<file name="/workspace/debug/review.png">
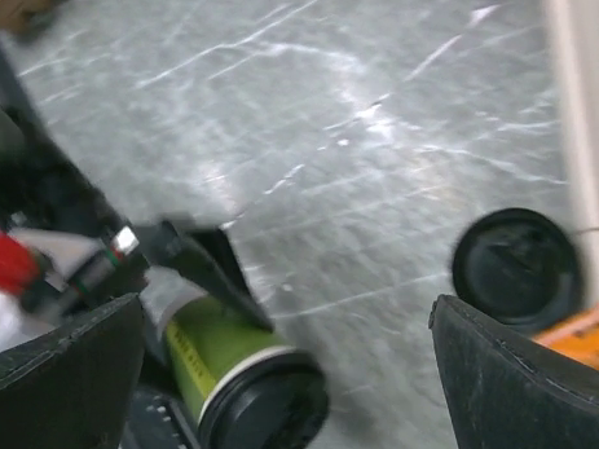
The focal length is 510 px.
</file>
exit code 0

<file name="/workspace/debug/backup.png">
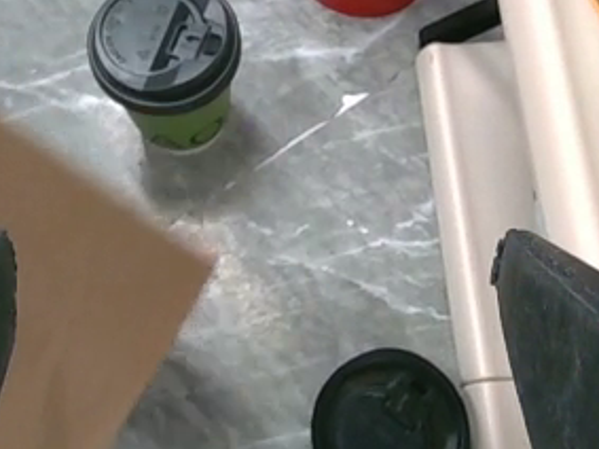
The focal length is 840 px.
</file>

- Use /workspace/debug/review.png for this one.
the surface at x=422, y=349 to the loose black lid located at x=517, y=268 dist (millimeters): 101
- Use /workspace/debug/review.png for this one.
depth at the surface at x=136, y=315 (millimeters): 142
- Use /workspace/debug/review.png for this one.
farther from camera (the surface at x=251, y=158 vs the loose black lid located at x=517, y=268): surface at x=251, y=158
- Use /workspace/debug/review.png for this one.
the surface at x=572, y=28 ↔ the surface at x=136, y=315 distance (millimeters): 401
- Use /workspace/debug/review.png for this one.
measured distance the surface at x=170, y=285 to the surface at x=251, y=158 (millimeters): 150
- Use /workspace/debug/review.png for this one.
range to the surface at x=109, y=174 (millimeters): 555
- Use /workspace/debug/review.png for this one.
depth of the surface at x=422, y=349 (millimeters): 419
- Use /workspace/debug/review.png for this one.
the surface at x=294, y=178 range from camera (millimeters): 481
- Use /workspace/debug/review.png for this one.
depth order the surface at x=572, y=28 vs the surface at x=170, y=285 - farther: surface at x=170, y=285
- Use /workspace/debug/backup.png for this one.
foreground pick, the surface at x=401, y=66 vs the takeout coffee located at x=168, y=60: takeout coffee located at x=168, y=60
